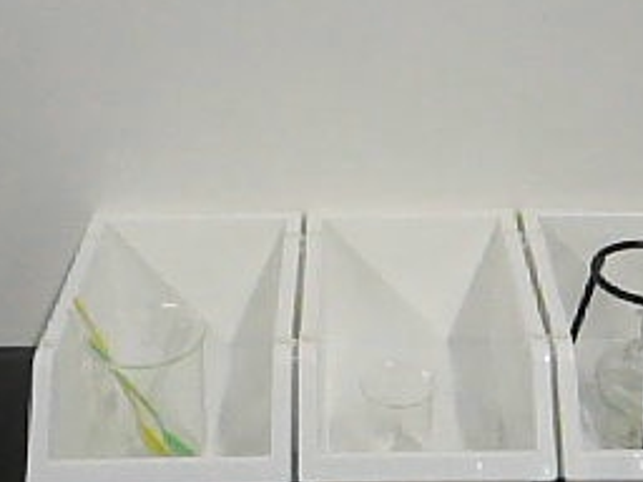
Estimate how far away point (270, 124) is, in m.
0.885
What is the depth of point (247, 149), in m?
0.893
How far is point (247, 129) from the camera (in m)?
0.887
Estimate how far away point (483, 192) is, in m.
0.909
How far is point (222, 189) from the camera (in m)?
0.905
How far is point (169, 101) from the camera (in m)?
0.873
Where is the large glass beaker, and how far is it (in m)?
(139, 360), 0.928 m
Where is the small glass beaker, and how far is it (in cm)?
(398, 397), 87.9 cm
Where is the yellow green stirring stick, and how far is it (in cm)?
(159, 440), 83.0 cm
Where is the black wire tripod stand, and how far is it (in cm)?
(596, 279), 91.8 cm
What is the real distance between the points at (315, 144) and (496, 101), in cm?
13.4
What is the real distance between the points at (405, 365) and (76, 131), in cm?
29.7
